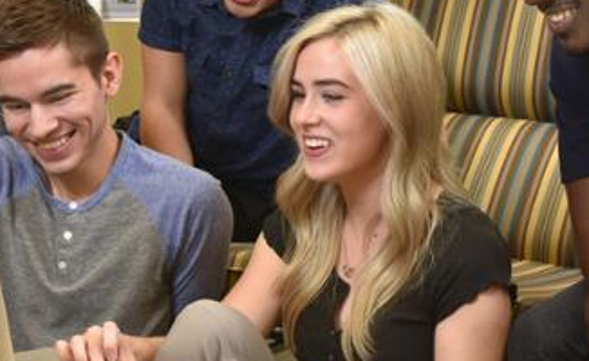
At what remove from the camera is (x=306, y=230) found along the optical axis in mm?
1810

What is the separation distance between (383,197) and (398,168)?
5cm

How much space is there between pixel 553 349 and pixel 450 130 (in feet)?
3.39

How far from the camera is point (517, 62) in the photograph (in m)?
2.68

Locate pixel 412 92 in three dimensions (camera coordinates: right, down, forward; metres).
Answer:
(0.17, -0.12, 1.74)

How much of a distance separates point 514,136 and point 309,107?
1.03 m

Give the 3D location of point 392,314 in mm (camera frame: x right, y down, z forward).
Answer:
(135, 185, 1690)

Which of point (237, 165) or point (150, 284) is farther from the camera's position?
point (237, 165)

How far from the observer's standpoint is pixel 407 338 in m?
1.69

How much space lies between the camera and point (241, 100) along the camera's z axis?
8.07ft

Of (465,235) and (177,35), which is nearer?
(465,235)

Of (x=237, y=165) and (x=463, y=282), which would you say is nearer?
(x=463, y=282)

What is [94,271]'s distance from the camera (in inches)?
70.5

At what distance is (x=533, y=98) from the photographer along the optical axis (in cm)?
267

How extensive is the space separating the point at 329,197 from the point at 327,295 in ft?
0.50

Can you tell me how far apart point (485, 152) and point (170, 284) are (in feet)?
3.47

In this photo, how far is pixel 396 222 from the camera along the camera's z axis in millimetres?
1704

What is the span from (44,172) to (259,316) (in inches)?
15.5

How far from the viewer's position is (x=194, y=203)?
1.85 meters

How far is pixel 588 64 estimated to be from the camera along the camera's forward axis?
1764 mm

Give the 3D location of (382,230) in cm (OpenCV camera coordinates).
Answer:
(13, 7, 176)
